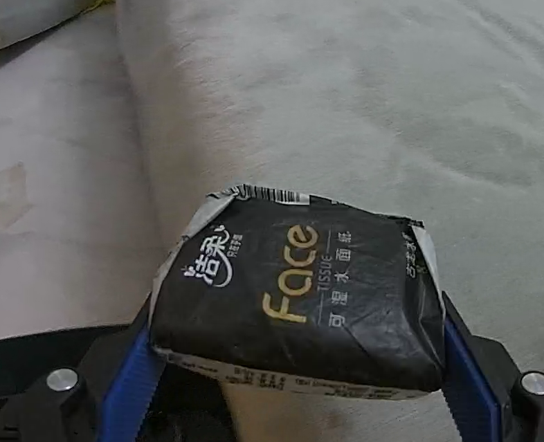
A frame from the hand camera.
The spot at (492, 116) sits 23 cm from the camera.
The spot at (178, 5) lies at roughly 34 cm from the camera.
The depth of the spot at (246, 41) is 27 cm.
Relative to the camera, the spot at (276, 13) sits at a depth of 29 cm.
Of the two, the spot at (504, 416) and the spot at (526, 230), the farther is the spot at (526, 230).
